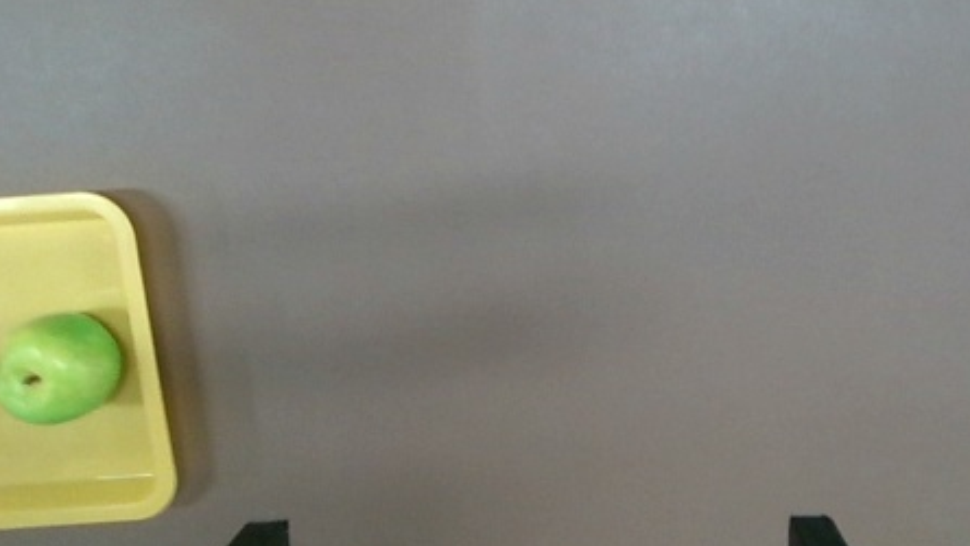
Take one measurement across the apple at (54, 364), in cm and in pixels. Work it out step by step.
Physical span ≈ 7.6 cm
Edges: (33, 322), (80, 416)
Span in pixels = sqrt((80 - 33)^2 + (416 - 322)^2) = 105 px
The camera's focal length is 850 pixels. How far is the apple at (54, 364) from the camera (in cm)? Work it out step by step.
Distance from the camera = focal length * physical span / span in pixels = 850 * 7.6 / 105 = 61.5 cm
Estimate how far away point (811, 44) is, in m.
0.625
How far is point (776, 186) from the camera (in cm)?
64.3
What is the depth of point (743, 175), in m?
0.642
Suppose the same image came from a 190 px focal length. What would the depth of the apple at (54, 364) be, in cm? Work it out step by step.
Distance from the camera = focal length * physical span / span in pixels = 190 * 7.6 / 105 = 13.8 cm
